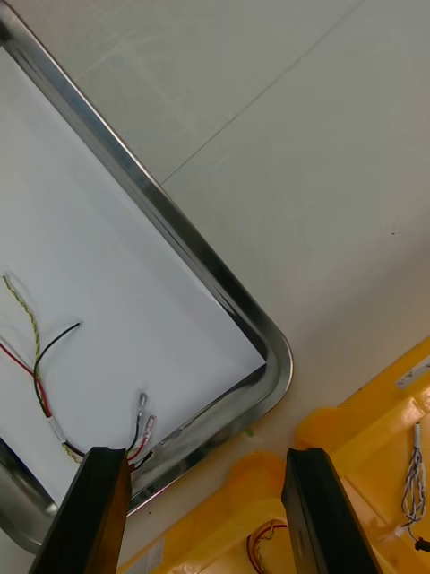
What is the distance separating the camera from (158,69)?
251mm

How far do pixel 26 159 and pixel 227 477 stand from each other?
0.294 metres

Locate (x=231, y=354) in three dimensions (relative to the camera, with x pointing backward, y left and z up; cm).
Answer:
(-27.1, -1.9, -5.2)

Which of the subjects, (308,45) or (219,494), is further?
(219,494)

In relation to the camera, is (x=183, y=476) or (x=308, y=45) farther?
(x=183, y=476)

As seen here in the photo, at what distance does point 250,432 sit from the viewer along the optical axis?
0.935 feet

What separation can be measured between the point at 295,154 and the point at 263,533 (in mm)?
304

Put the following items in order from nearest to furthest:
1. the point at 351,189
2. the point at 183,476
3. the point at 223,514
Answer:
the point at 223,514, the point at 351,189, the point at 183,476

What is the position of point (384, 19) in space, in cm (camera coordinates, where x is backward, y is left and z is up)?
(-24.4, -12.4, 18.7)

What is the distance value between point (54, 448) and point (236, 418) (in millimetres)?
155

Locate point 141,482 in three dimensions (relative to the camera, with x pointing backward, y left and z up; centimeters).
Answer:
(-26.4, 4.9, -14.7)

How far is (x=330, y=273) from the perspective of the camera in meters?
0.268

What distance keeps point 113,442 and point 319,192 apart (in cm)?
25.3

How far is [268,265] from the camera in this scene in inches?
10.55

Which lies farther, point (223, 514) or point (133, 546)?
point (133, 546)

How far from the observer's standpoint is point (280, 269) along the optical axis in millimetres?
268

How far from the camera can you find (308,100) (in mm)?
252

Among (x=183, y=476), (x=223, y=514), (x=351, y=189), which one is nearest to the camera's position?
(x=223, y=514)

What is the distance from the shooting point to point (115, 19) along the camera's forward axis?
24.7 centimetres

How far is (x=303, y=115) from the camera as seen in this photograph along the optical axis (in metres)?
0.253

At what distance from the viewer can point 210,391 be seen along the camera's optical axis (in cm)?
27.5

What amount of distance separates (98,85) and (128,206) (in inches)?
3.50

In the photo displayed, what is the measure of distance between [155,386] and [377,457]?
187mm
